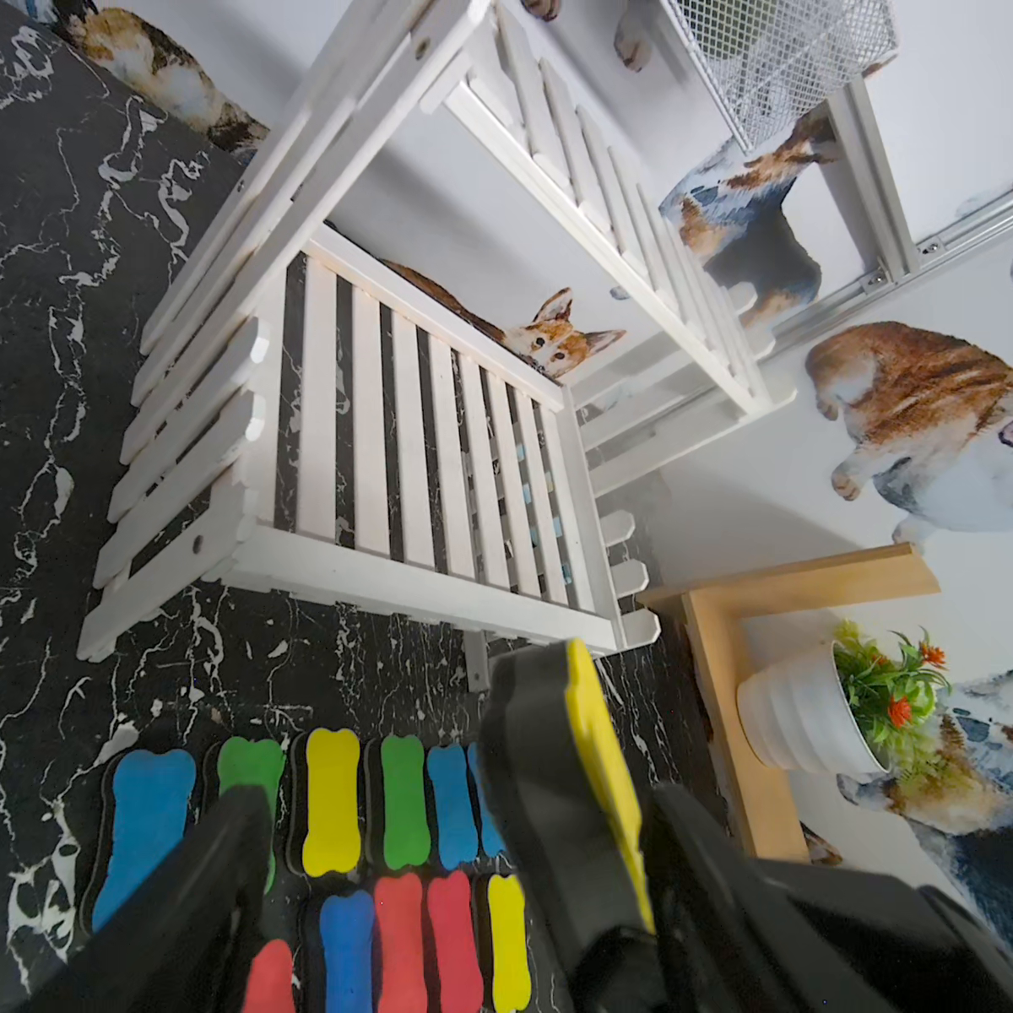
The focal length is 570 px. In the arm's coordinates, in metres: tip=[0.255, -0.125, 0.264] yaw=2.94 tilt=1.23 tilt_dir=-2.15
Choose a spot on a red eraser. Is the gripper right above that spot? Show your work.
Red eraser: at (446, 891)
Spot straight below the gripper: (35, 871)
Offset right in the image: about 0.226 m
Offset up in the image: about -0.004 m
Image right, in the arm's axes = (cos(yaw), sin(yaw)) = (cos(2.94), sin(2.94)) = (-0.980, 0.200)
Image up, in the arm's axes = (-sin(yaw), cos(yaw)) = (-0.200, -0.980)
Move = offset right * image right + offset up * image up = 0.226 * (-0.980, 0.200) + (-0.004) * (-0.200, -0.980) = (-0.221, 0.049) m
New position = tip + move = (0.255, -0.125) + (-0.221, 0.049) = (0.034, -0.076) m
Length of the move = sqrt((-0.221)^2 + 0.049^2) = 0.226 m
Lined up (within 0.02 m)? 0.226 >= 0.02, so no
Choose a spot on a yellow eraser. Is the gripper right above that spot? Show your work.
Yellow eraser: at (334, 747)
Spot straight below the gripper: (35, 871)
Offset right in the image: about 0.130 m
Offset up in the image: about 0.063 m
Image right, in the arm's axes = (cos(yaw), sin(yaw)) = (cos(2.94), sin(2.94)) = (-0.980, 0.200)
Image up, in the arm's axes = (-sin(yaw), cos(yaw)) = (-0.200, -0.980)
Move = offset right * image right + offset up * image up = 0.130 * (-0.980, 0.200) + 0.063 * (-0.200, -0.980) = (-0.140, -0.036) m
New position = tip + move = (0.255, -0.125) + (-0.140, -0.036) = (0.115, -0.161) m
Length of the move = sqrt((-0.140)^2 + (-0.036)^2) = 0.145 m
Lined up (within 0.02 m)? 0.145 >= 0.02, so no
